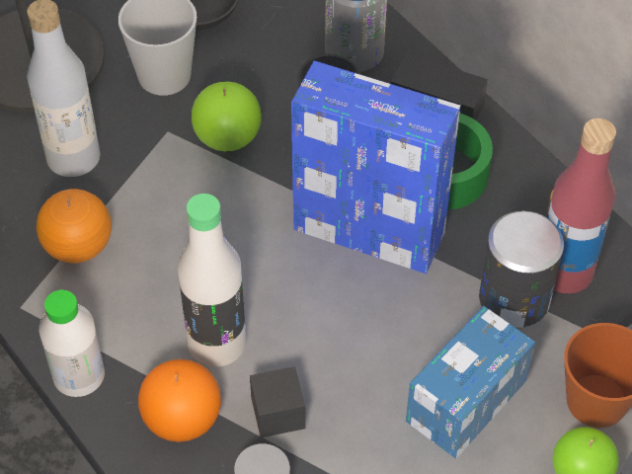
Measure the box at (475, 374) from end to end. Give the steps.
Physical size: about 13.7 cm
Endpoints: (422, 433), (516, 329)
Size in pixels = sqrt((516 - 422)^2 + (433 - 329)^2) = 140 px
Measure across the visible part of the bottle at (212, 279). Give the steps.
Physical size: about 5.8 cm
Endpoints: (180, 282), (241, 277)
Size in pixels = sqrt((241 - 180)^2 + (282 - 277)^2) = 61 px
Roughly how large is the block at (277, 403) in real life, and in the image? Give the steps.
Physical size: about 6.2 cm
Endpoints: (271, 371), (284, 432)
Size in pixels = sqrt((284 - 271)^2 + (432 - 371)^2) = 62 px
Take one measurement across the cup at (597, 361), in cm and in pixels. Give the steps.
Physical size: about 10.2 cm
Endpoints: (597, 323), (597, 427)
Size in pixels = 427 - 323 = 104 px
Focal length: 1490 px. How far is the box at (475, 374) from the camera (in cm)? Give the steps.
Depth = focal length * physical size / size in pixels = 1490 * 13.7 / 140 = 145.8 cm
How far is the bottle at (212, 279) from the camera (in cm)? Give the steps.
Depth = focal length * physical size / size in pixels = 1490 * 5.8 / 61 = 141.7 cm
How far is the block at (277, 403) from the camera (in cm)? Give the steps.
Depth = focal length * physical size / size in pixels = 1490 * 6.2 / 62 = 149.0 cm
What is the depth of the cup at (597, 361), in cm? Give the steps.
Depth = focal length * physical size / size in pixels = 1490 * 10.2 / 104 = 146.1 cm
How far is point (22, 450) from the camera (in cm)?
235.0
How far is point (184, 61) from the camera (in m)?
1.67
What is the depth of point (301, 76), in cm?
160.6
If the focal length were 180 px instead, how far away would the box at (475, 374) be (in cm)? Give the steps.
Depth = focal length * physical size / size in pixels = 180 * 13.7 / 140 = 17.6 cm
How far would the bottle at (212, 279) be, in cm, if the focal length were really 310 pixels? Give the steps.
Depth = focal length * physical size / size in pixels = 310 * 5.8 / 61 = 29.5 cm
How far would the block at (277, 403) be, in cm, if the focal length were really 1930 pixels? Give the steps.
Depth = focal length * physical size / size in pixels = 1930 * 6.2 / 62 = 193.0 cm
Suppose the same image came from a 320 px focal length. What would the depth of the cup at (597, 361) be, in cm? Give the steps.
Depth = focal length * physical size / size in pixels = 320 * 10.2 / 104 = 31.4 cm
